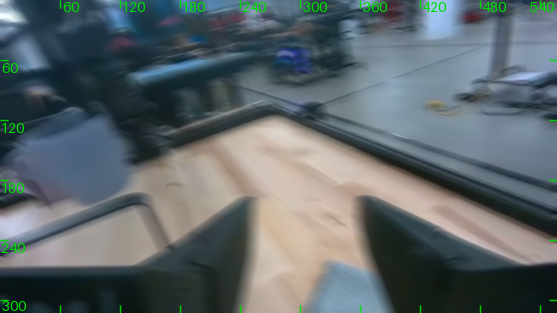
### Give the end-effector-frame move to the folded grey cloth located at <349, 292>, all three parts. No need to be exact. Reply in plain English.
Shift 5 cm right, 14 cm down and 9 cm forward.

